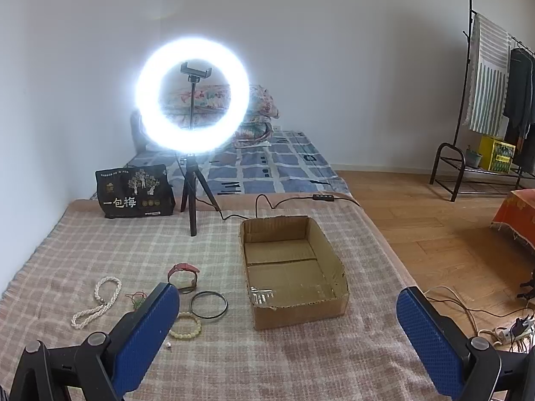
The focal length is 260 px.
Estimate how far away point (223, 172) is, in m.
1.06
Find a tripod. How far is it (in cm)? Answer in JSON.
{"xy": [194, 174], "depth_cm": 65.0}
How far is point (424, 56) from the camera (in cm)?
164.6
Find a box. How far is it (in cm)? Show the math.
Position in the image: (294, 270)
Endpoints: (246, 276), (340, 261)
Size in pixels = sqrt((340 - 246)**2 + (276 - 261)**2) = 95 px
Physical size ~ 19.1 cm
Distance = focal length * physical size / size in pixels = 260 * 19.1 / 95 = 52.3 cm
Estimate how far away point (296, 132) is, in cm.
177.8
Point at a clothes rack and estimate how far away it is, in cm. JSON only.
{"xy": [462, 168], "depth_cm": 157.5}
